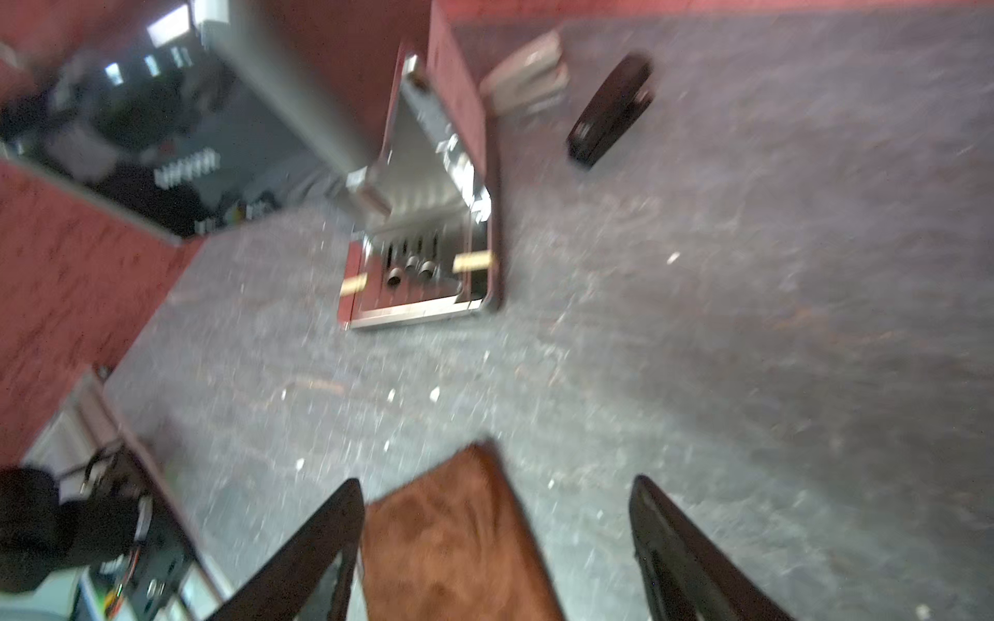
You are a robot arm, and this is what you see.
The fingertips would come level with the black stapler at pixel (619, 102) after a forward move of 0.318 meters.
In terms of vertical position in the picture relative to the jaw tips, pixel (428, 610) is further down.
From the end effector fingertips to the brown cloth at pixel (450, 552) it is 0.220 meters.
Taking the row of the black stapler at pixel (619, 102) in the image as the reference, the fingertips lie below it.
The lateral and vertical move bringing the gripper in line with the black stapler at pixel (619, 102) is 0.120 meters to the right and 0.101 meters up.
